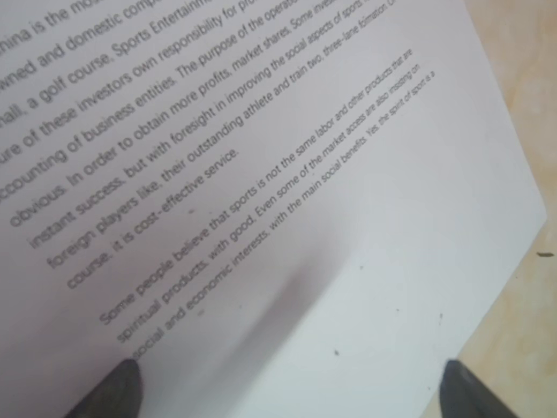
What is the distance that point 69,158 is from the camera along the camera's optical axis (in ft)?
0.294

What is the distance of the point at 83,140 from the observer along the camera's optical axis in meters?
0.091

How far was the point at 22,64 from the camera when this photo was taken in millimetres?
85

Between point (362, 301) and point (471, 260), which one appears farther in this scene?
point (471, 260)

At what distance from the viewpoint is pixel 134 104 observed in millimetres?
95

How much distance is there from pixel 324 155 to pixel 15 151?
0.086m

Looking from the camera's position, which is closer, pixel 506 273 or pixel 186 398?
pixel 186 398

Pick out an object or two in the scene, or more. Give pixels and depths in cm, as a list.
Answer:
- printed loose sheet (175,77): 9.9 cm

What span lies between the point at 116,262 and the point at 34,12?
6.0cm

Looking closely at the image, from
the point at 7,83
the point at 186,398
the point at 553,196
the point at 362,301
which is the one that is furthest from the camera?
the point at 553,196

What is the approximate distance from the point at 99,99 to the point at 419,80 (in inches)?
4.51

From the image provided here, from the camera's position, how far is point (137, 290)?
0.100 meters

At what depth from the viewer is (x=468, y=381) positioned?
0.279ft

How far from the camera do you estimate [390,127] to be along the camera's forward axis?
135 mm

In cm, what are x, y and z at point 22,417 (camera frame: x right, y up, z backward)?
(-6.1, -4.6, -9.3)

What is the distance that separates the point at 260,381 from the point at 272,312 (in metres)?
0.020

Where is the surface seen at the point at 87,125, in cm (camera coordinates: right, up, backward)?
(-4.8, 2.0, -9.1)

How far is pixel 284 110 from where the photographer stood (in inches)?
4.50
